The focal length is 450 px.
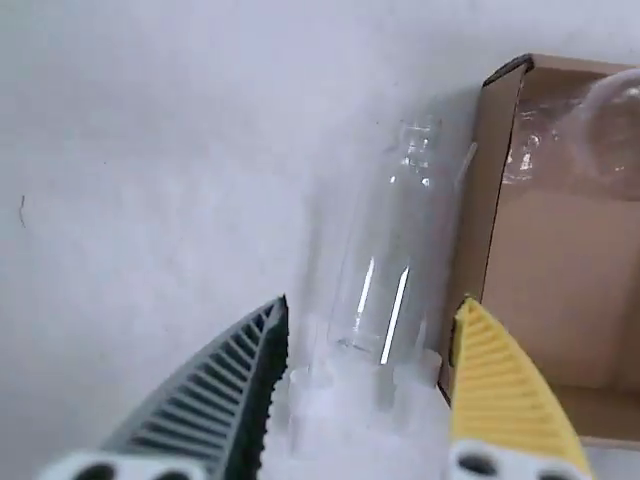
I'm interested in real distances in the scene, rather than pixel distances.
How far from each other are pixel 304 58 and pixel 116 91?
8.9 cm

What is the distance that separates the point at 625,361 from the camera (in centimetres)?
23.5

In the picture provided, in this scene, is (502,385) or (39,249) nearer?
(502,385)

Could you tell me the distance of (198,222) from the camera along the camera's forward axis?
0.221 m

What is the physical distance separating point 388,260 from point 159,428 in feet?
0.521

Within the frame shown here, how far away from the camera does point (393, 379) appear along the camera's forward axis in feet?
0.771

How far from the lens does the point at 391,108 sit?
21.6 centimetres

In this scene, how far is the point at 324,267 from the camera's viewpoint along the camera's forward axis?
0.744 feet

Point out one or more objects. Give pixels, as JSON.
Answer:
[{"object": "box", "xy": [500, 200]}]

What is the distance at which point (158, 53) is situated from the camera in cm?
21.0

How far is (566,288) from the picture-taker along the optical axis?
0.757 ft

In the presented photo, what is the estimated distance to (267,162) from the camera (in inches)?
8.59

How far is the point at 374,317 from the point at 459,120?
106mm

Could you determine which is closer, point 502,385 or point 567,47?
point 502,385

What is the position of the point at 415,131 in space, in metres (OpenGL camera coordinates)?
(0.046, 0.053, -0.218)

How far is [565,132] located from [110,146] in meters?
0.218

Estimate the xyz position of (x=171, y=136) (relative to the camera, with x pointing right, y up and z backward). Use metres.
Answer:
(-0.070, 0.050, -0.215)
